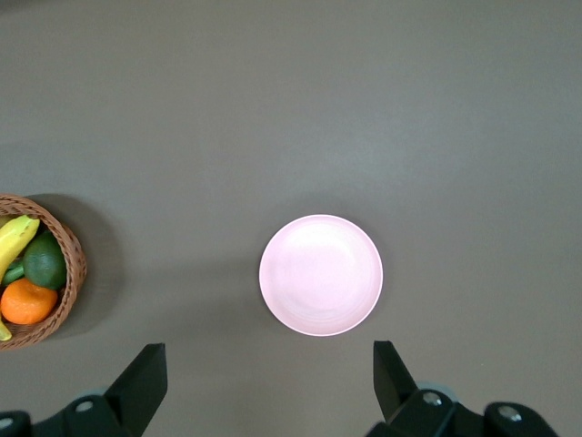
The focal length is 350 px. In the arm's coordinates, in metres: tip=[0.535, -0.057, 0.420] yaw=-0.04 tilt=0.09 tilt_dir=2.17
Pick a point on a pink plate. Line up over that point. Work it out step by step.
Pink plate: at (321, 274)
Spot straight below the gripper: (298, 246)
Error right in the image ≈ 0.038 m
Error up in the image ≈ -0.048 m
Image right, in the arm's axes = (cos(yaw), sin(yaw)) = (cos(-0.04), sin(-0.04)) = (0.999, -0.040)
Image up, in the arm's axes = (-sin(yaw), cos(yaw)) = (0.040, 0.999)
Move = error right × image right + error up × image up = 0.038 × (0.999, -0.040) + (-0.048) × (0.040, 0.999) = (0.036, -0.049) m
Goal = tip + move = (0.535, -0.057) + (0.036, -0.049) = (0.571, -0.106) m
Length of the move = √(0.036² + (-0.049)²) = 0.061 m
Lined up before moving (within 0.02 m)? 0.061 ≥ 0.02, so no
